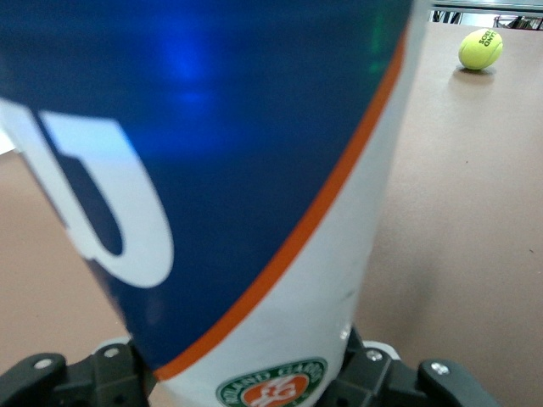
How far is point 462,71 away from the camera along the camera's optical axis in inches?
24.70

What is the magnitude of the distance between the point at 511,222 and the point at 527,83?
0.423 metres

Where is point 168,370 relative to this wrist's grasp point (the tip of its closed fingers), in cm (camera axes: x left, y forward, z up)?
(1.6, -8.3, 2.1)

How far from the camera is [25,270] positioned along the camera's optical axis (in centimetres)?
27.0

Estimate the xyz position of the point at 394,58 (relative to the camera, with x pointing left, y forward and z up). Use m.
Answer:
(-0.018, 0.049, 0.022)

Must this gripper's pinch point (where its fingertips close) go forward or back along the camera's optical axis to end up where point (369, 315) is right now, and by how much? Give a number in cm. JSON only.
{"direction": "forward", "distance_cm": 6.8}

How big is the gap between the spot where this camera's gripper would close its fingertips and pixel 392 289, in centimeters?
13.0

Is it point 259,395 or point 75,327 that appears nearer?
point 259,395

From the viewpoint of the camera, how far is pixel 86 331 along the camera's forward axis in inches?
8.93

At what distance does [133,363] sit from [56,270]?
20.6 cm

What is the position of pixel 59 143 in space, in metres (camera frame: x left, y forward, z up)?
(0.029, 0.043, 0.008)

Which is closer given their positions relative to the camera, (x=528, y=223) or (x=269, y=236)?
(x=269, y=236)

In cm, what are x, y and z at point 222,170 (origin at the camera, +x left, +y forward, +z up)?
(0.7, 4.4, 0.5)

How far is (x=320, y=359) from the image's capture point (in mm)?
81

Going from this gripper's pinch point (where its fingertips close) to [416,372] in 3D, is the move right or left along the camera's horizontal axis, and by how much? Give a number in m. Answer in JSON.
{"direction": "right", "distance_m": 0.058}

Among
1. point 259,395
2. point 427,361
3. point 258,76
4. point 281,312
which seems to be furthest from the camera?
point 427,361

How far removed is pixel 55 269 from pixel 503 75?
756 mm

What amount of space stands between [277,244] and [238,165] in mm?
15

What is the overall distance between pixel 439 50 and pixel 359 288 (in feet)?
2.388

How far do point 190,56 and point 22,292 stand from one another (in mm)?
296

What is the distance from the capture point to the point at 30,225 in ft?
1.021

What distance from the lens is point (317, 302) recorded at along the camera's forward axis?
6.3 cm

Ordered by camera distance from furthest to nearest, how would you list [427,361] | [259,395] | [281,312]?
1. [427,361]
2. [259,395]
3. [281,312]

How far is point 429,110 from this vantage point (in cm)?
49.3

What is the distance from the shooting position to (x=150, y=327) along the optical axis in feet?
0.220

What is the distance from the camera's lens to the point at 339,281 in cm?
6.4
